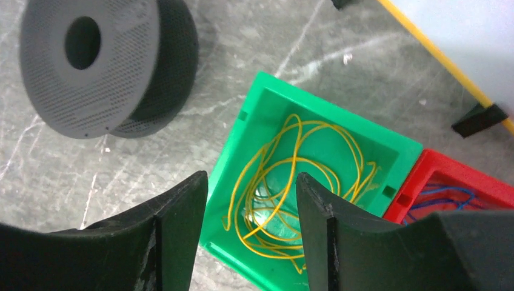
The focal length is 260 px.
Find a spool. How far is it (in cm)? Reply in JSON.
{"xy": [110, 50], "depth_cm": 25.7}
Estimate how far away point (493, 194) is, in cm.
14.6
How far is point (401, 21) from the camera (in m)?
0.210
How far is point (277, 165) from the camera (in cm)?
26.6
